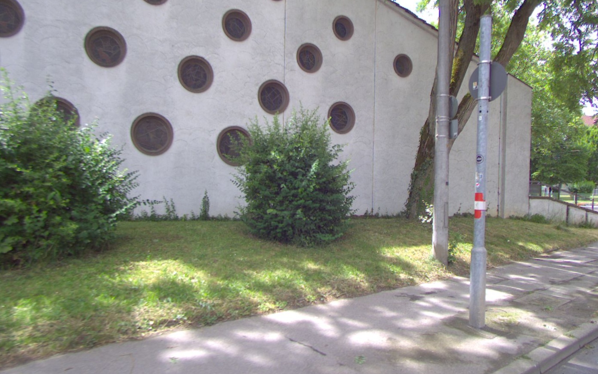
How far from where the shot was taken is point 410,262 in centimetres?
692

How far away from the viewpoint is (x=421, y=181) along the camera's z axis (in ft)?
33.7

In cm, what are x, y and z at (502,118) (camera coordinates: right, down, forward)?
(680, -219, 1423)

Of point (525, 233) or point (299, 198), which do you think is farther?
point (525, 233)

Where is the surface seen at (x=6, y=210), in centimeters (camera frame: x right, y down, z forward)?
(-326, 25, 480)

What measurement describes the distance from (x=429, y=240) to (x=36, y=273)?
21.8 ft

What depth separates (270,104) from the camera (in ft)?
37.5

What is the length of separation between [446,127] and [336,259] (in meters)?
2.96

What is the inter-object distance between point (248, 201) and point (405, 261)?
119 inches

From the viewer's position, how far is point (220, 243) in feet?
22.4

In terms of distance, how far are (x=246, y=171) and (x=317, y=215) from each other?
1.49 m

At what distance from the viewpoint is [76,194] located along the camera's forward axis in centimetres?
551

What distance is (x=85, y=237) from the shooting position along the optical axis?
213 inches

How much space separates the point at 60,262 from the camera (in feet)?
16.8

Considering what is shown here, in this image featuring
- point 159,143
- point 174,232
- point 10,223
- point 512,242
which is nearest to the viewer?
point 10,223

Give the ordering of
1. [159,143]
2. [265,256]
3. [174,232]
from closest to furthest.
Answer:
1. [265,256]
2. [174,232]
3. [159,143]

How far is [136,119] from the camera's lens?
1016cm

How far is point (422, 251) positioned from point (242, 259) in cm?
347

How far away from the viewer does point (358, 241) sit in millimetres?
7723

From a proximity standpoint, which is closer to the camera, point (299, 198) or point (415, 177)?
point (299, 198)

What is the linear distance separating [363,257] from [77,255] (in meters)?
4.15

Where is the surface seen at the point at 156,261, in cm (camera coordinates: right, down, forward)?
(-183, 92, 549)

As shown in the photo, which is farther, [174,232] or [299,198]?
[174,232]
